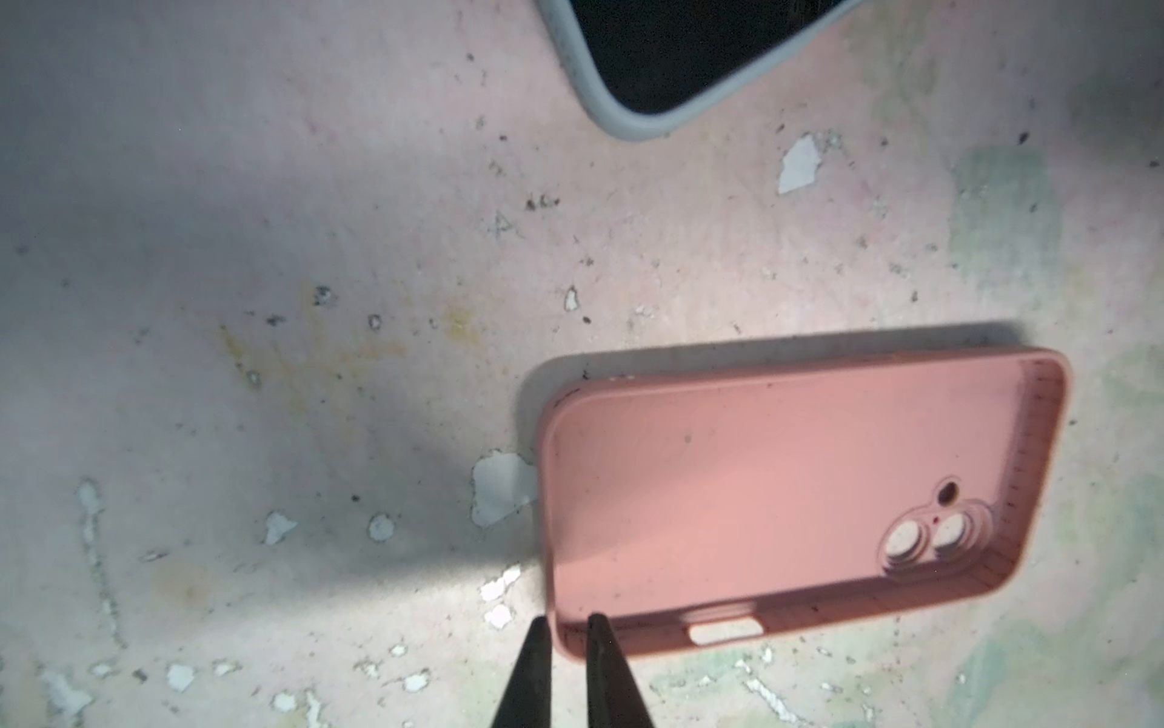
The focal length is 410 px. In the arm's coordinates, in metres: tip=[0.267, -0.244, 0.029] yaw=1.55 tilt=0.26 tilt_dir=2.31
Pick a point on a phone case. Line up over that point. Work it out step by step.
Phone case: pixel (802, 496)
Where the gripper would land: (552, 588)
Error right in the image ≈ 0.074 m
Error up in the image ≈ 0.017 m
Image right, in the arm's axes = (cos(yaw), sin(yaw)) = (cos(1.55), sin(1.55)) = (0.021, 1.000)
Image up, in the arm's axes = (-sin(yaw), cos(yaw)) = (-1.000, 0.021)
Move = error right × image right + error up × image up = 0.074 × (0.021, 1.000) + 0.017 × (-1.000, 0.021) = (-0.015, 0.074) m
New position = tip + move = (0.267, -0.244) + (-0.015, 0.074) = (0.252, -0.170) m
Length of the move = √((-0.015)² + 0.074²) = 0.076 m
Already lined up (within 0.02 m)? 0.076 ≥ 0.02, so no
